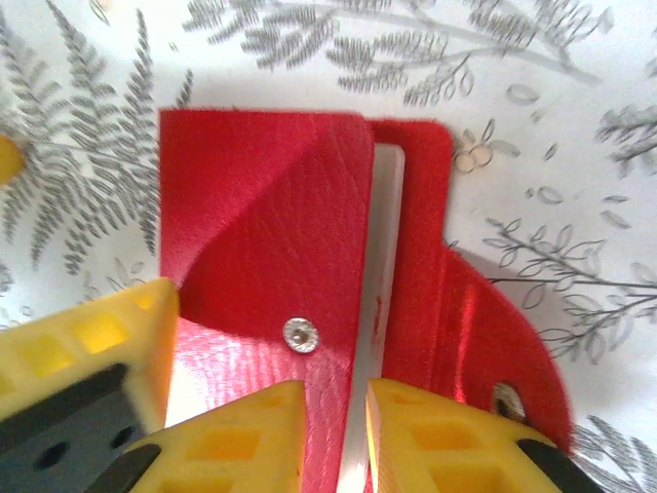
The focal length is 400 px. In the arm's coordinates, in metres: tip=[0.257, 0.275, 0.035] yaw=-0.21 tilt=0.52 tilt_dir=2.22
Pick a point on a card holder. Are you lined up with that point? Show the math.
Card holder: pixel (258, 227)
Going straight down, the gripper lands at: (355, 377)
Gap right in the image ≈ -0.026 m
Gap up in the image ≈ 0.039 m
Image right, in the arm's axes = (cos(yaw), sin(yaw)) = (cos(-0.21), sin(-0.21)) = (0.978, -0.208)
Image up, in the arm's axes = (-sin(yaw), cos(yaw)) = (0.208, 0.978)
Move = gap right × image right + gap up × image up = -0.026 × (0.978, -0.208) + 0.039 × (0.208, 0.978) = (-0.017, 0.044) m
Goal = tip + move = (0.257, 0.275) + (-0.017, 0.044) = (0.240, 0.319) m
Length of the move = √((-0.017)² + 0.044²) = 0.047 m
Lined up (within 0.02 m)? 0.047 ≥ 0.02, so no
